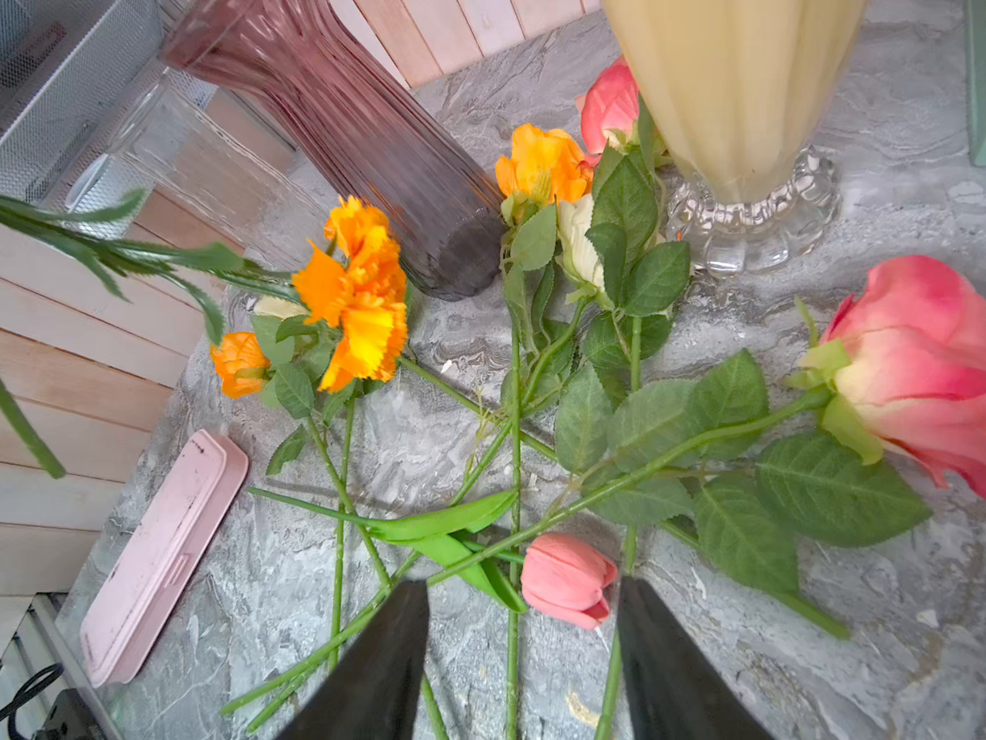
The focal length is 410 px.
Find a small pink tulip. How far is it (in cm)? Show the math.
Pixel: (566, 580)
Edges: (524, 562), (607, 592)
Size in pixels = sqrt((607 - 524)**2 + (592 - 562)**2) = 88 px
Actual size ~ 4.2 cm
Distance = focal length * actual size / size in pixels = 410 * 4.2 / 88 = 19.6 cm
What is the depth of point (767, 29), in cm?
13.4
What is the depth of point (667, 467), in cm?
20.4
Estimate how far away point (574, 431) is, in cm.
22.0
